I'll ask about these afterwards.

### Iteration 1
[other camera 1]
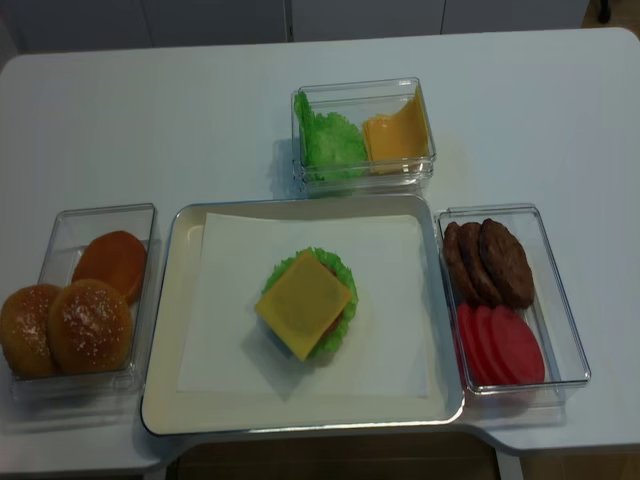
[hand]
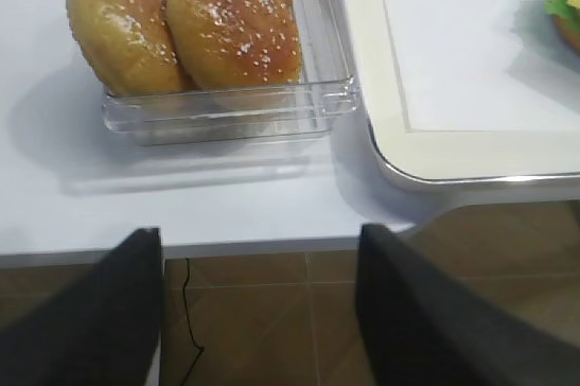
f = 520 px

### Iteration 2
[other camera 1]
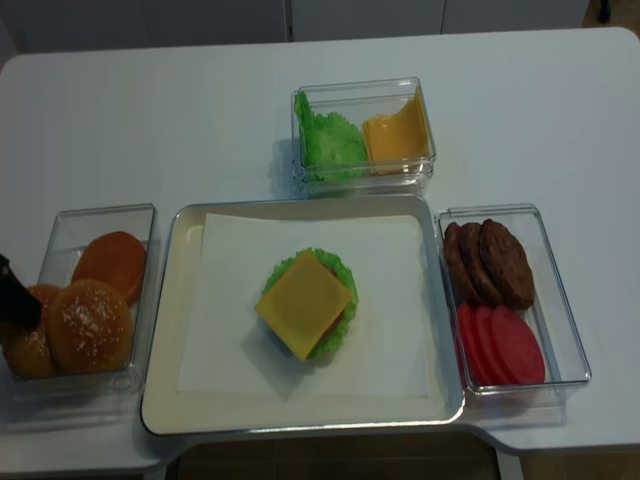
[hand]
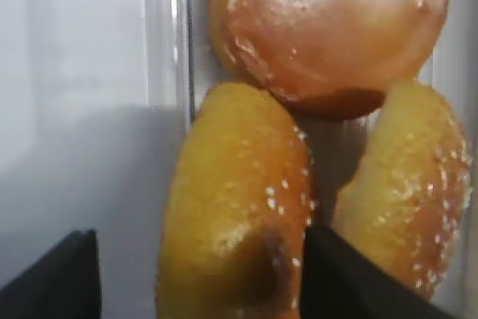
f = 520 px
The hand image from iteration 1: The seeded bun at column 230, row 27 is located 7.2 inches from the end effector's fingertips.

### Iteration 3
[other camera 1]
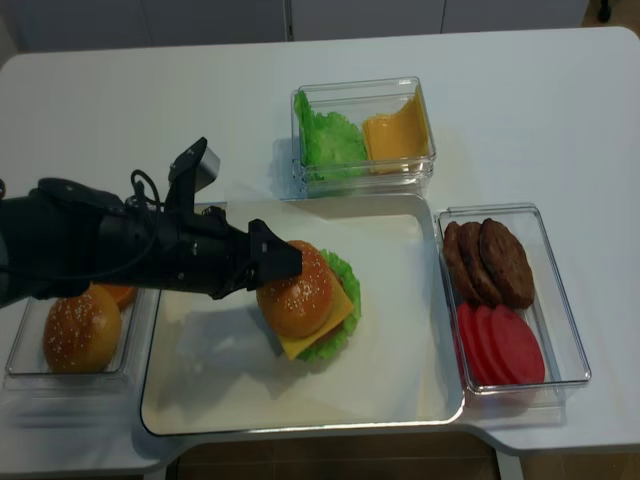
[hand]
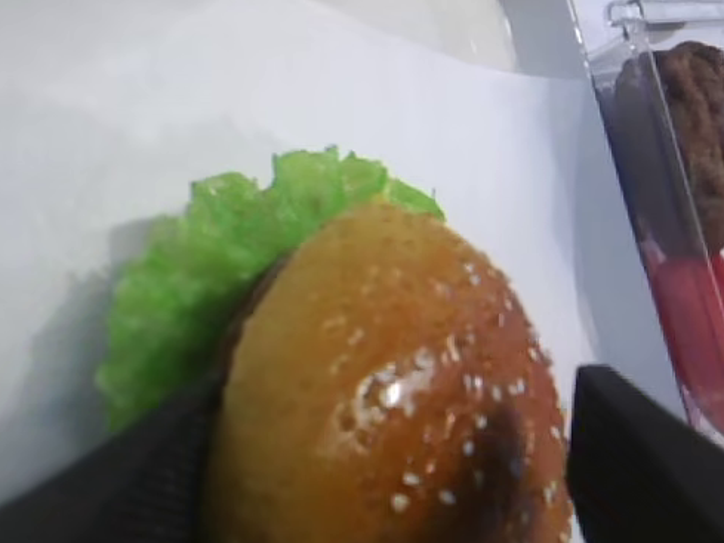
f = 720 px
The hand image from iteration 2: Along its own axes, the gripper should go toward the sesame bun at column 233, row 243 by 0.3 inches to the right and 0.4 inches up.
